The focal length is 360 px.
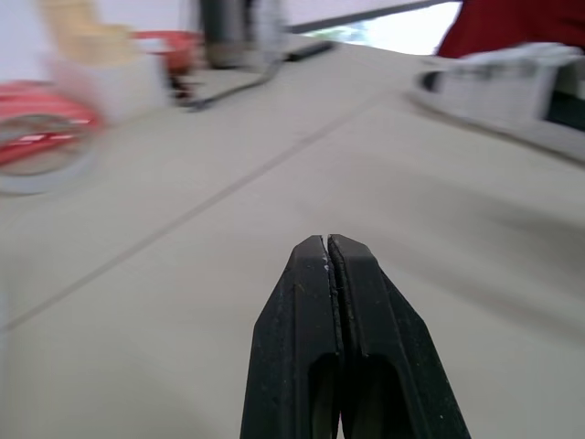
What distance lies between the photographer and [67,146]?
338 millimetres

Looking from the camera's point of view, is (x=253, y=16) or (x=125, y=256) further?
(x=253, y=16)

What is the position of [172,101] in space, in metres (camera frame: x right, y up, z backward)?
(-0.145, 0.142, -0.427)

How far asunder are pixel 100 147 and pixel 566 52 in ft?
1.446

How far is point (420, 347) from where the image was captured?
0.062 m

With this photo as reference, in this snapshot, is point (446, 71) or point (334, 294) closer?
point (334, 294)

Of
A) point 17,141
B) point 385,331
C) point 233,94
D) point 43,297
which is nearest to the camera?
point 385,331

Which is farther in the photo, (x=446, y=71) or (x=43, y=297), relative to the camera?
(x=446, y=71)

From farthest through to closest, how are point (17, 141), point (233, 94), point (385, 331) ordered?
1. point (233, 94)
2. point (17, 141)
3. point (385, 331)

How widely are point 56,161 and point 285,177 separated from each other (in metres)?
0.209

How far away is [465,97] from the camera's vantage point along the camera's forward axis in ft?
1.202

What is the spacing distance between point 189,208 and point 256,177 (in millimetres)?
62

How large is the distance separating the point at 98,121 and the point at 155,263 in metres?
0.227

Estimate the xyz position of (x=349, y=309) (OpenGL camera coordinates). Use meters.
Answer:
(0.010, -0.016, -0.065)

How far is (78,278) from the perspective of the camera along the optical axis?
209 millimetres

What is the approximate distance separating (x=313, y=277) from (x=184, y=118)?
369mm

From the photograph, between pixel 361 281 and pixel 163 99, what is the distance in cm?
41.1

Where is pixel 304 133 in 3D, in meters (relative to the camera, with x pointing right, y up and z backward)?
(0.011, 0.088, -0.364)

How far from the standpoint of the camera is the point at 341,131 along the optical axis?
0.365 metres

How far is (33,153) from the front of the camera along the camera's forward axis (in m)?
0.325

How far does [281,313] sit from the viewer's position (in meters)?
0.067

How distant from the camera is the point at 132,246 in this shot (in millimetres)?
231

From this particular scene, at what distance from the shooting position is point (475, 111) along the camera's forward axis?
1.188ft
